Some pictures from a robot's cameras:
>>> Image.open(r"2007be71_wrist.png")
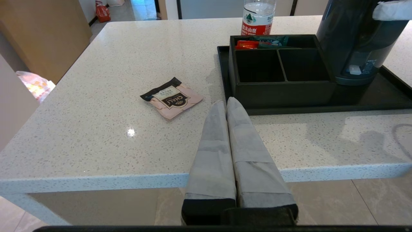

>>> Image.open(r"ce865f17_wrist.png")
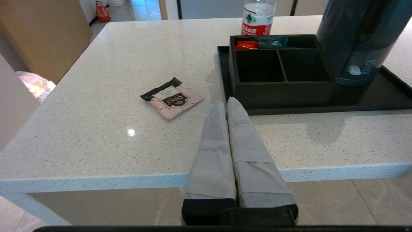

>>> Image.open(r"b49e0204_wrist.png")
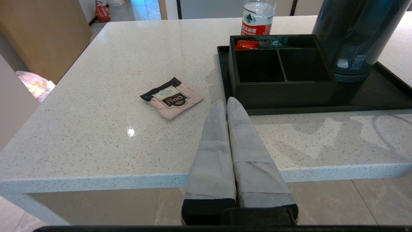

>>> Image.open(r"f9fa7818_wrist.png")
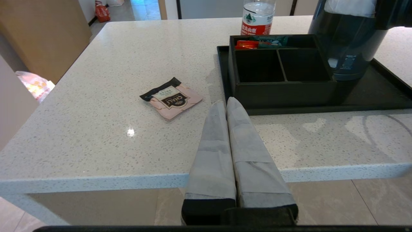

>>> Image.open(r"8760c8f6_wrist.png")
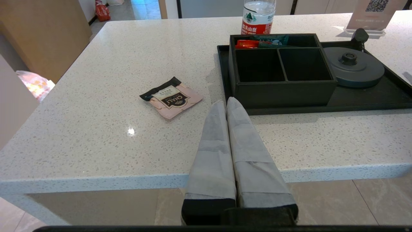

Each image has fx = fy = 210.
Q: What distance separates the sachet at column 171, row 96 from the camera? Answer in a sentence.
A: The distance between the lens and the sachet at column 171, row 96 is 388 millimeters.
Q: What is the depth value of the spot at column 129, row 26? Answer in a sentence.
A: Measured from the camera, the spot at column 129, row 26 is 643 millimeters away.
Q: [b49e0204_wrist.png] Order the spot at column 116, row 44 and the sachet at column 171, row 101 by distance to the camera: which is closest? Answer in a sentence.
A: The nearer to the camera, of the spot at column 116, row 44 and the sachet at column 171, row 101, is the sachet at column 171, row 101.
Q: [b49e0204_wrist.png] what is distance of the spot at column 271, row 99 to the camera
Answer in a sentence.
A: Relative to the camera, the spot at column 271, row 99 sits at a depth of 323 millimeters.
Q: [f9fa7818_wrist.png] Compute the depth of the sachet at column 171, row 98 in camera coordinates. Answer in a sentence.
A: The sachet at column 171, row 98 is at a depth of 381 millimeters.
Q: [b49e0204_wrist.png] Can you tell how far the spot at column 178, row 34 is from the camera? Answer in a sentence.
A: The camera is separated from the spot at column 178, row 34 by 594 millimeters.
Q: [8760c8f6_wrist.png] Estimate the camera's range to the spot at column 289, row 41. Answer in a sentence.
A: The distance from the camera to the spot at column 289, row 41 comes out to 364 millimeters.
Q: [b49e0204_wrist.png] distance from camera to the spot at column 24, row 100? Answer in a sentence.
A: The z-distance from the camera to the spot at column 24, row 100 is 1276 millimeters.
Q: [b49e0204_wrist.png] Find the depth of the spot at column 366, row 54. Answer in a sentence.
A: The spot at column 366, row 54 is at a depth of 353 millimeters.
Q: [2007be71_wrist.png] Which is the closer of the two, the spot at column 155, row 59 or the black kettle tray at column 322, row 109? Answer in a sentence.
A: Between the spot at column 155, row 59 and the black kettle tray at column 322, row 109, the lens is nearest to the black kettle tray at column 322, row 109.
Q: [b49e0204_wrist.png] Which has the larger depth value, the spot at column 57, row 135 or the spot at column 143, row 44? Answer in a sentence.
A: Of the two, the spot at column 57, row 135 and the spot at column 143, row 44, the farther is the spot at column 143, row 44.
